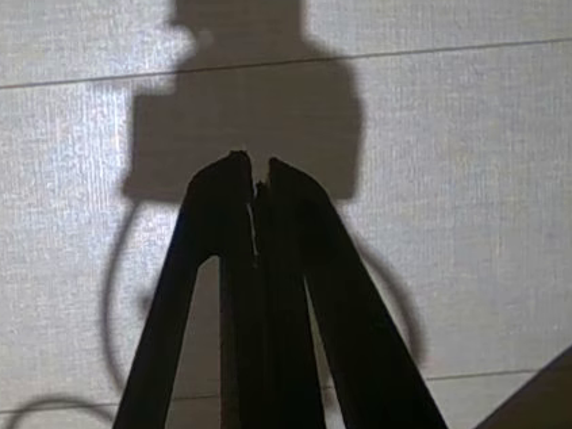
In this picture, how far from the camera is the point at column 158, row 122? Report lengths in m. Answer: 0.524m
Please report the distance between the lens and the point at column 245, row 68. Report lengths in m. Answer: 0.525m
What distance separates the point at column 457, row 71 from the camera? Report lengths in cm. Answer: 53.8cm
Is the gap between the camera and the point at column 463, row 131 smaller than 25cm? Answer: no
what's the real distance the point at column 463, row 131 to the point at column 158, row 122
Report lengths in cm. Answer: 18.2cm
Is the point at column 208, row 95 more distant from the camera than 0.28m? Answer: yes
